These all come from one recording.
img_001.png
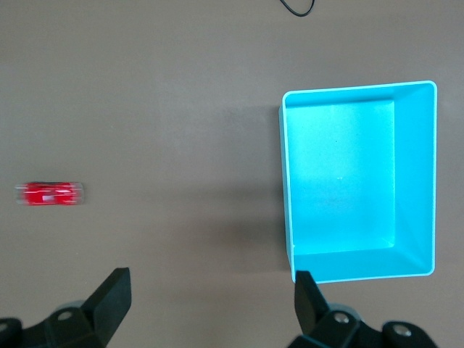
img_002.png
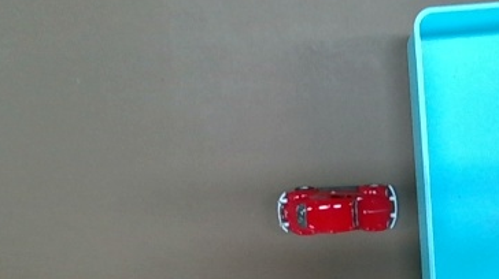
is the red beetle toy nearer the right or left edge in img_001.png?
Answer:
Left
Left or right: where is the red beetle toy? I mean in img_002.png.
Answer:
Right
